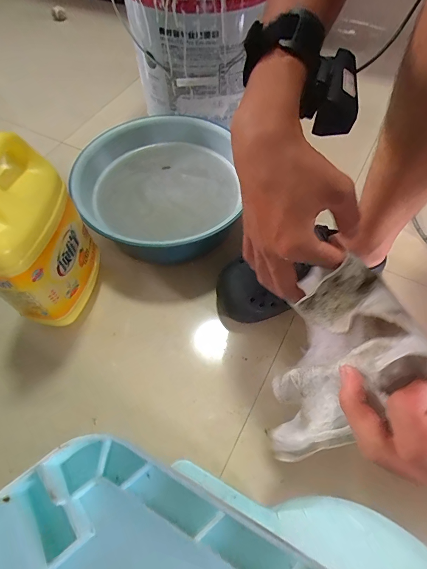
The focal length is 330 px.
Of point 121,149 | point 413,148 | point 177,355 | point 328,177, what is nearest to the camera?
point 328,177

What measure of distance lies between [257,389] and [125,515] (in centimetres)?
36.7

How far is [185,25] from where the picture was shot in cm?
51.2

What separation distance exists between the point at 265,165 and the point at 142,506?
0.21 m

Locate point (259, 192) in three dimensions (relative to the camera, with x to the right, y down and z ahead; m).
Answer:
(0.035, -0.070, 0.250)

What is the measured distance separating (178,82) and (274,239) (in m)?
0.48

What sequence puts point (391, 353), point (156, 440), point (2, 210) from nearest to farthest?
point (391, 353)
point (2, 210)
point (156, 440)

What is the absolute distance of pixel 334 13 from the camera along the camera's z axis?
0.887 ft

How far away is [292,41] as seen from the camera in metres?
0.24

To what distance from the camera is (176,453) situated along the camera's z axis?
16.28 inches

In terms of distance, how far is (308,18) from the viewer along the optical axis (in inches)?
9.40

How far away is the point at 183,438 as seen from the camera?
1.391 ft

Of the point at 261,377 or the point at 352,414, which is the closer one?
the point at 352,414

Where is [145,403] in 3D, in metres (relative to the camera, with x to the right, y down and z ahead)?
(-0.093, 0.162, 0.446)

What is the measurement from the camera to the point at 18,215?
1.154 ft

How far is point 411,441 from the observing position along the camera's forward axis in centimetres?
15.9

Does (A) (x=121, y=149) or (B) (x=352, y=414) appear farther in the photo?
(A) (x=121, y=149)

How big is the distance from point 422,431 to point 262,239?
16.8cm

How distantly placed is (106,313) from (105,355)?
7.1 centimetres

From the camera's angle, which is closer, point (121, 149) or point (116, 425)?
point (116, 425)

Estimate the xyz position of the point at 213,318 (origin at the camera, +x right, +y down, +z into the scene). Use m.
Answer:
(0.000, 0.052, 0.502)

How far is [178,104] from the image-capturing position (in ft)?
2.09

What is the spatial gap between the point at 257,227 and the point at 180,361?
0.27m
